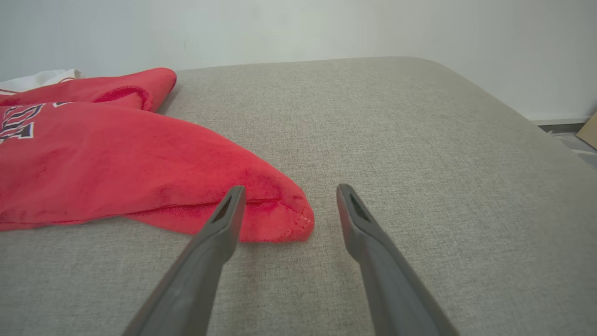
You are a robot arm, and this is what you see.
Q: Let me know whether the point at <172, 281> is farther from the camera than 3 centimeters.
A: yes
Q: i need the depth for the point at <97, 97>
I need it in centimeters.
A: roughly 21.5 centimeters
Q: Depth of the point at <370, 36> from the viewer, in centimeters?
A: roughly 53.3 centimeters
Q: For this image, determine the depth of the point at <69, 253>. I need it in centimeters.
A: roughly 13.8 centimeters
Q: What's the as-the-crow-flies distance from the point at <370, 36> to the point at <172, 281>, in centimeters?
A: roughly 63.8 centimeters
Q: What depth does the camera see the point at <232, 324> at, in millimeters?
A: roughly 117 millimeters
